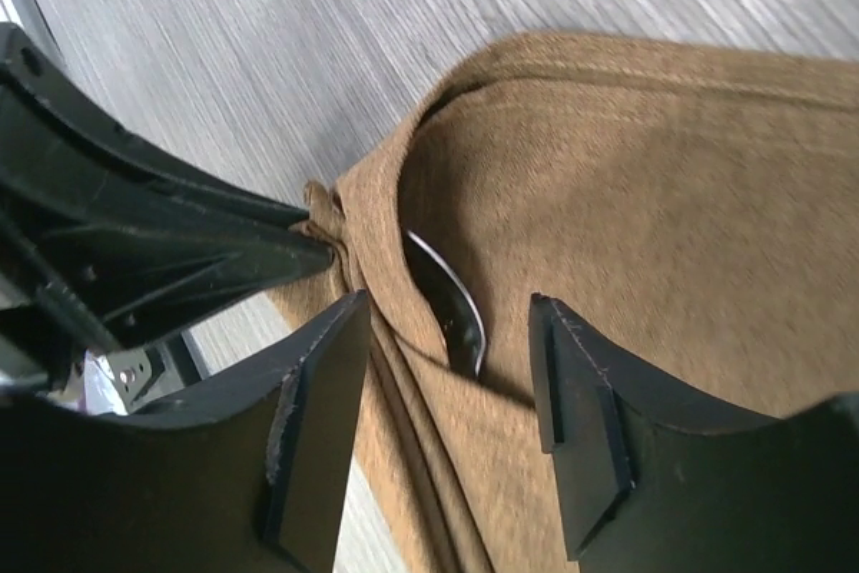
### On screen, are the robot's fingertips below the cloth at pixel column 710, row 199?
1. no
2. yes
2

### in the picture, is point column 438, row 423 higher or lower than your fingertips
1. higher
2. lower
2

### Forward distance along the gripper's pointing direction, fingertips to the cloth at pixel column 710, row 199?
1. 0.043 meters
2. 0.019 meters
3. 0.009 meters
2

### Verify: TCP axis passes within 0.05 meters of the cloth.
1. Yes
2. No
2

